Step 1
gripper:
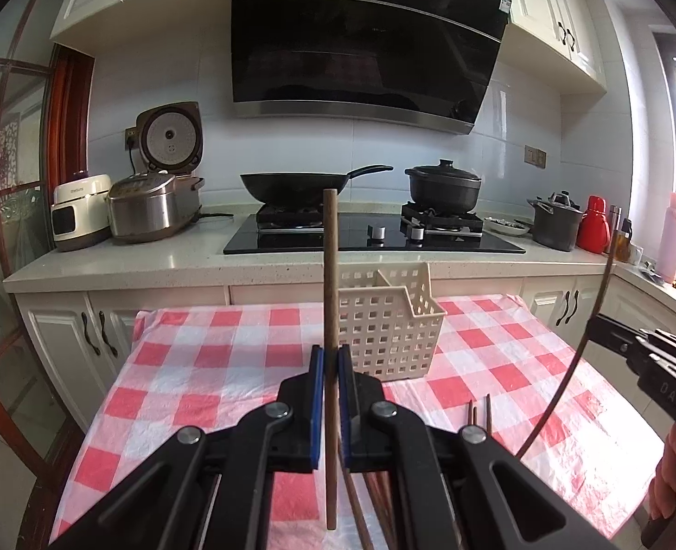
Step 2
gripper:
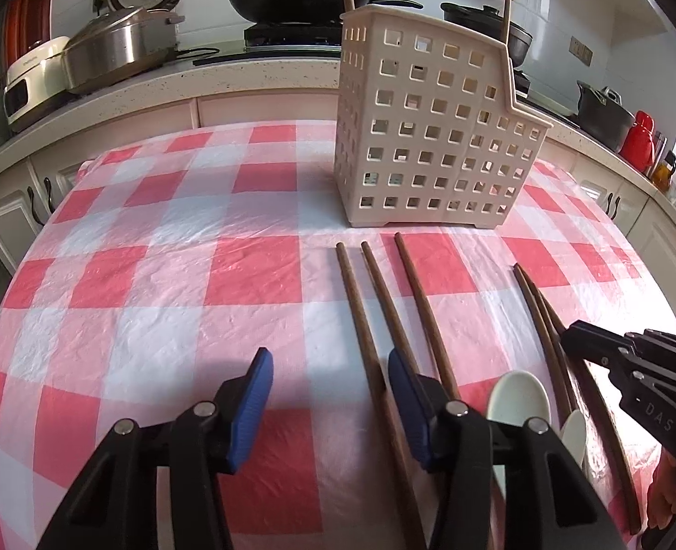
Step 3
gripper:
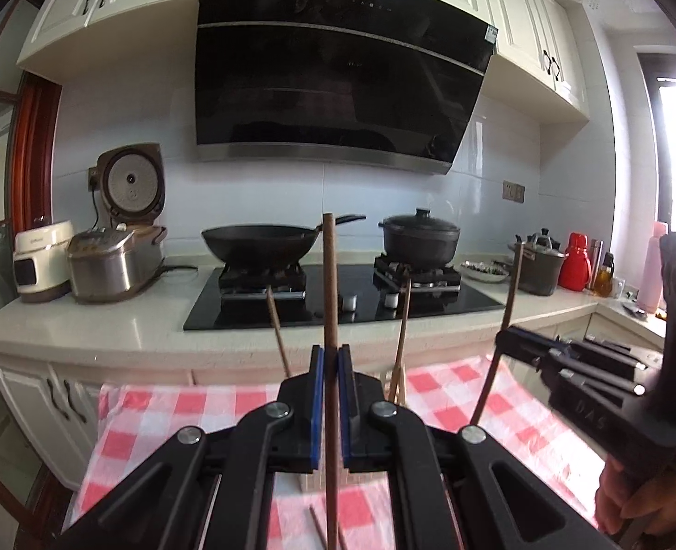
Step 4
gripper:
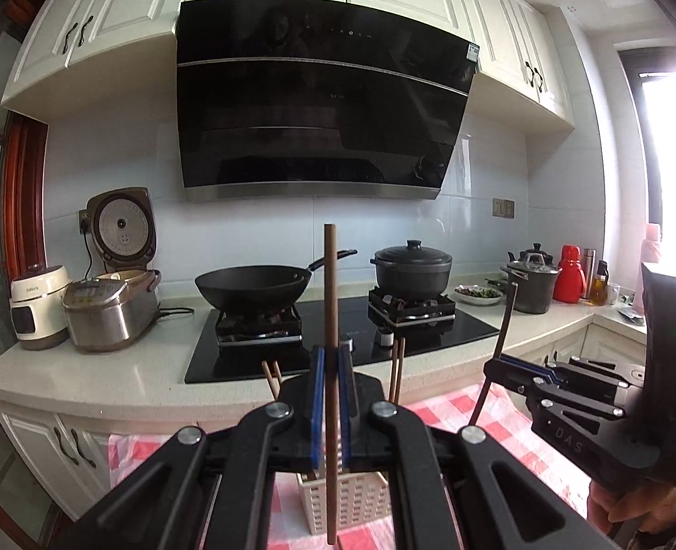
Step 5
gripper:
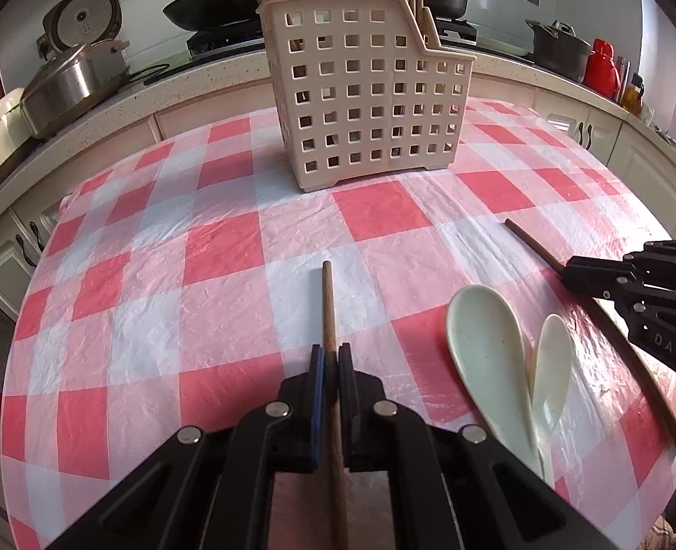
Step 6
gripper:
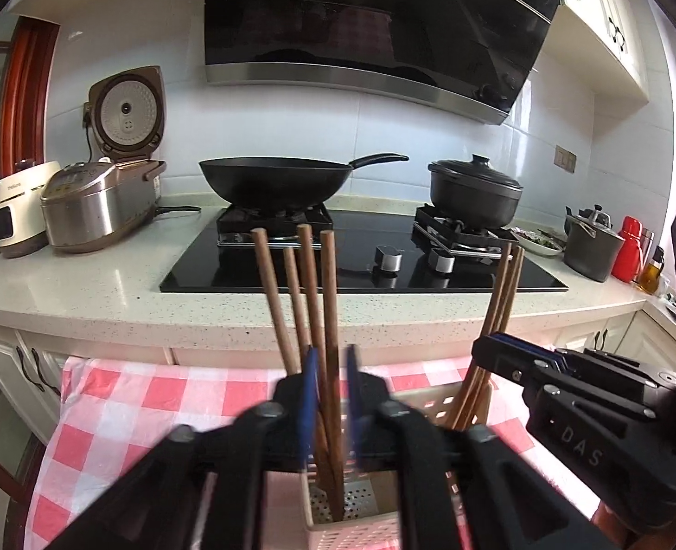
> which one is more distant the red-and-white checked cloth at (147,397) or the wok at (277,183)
wok
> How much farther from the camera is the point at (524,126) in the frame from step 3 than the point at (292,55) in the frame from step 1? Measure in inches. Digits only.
17.8
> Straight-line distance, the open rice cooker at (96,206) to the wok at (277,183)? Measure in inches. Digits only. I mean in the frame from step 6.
15.3
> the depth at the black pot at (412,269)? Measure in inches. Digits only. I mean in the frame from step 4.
29.5
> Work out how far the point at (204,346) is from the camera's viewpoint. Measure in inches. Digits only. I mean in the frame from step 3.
17.8
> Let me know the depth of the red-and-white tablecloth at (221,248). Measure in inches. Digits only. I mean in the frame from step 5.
7.2
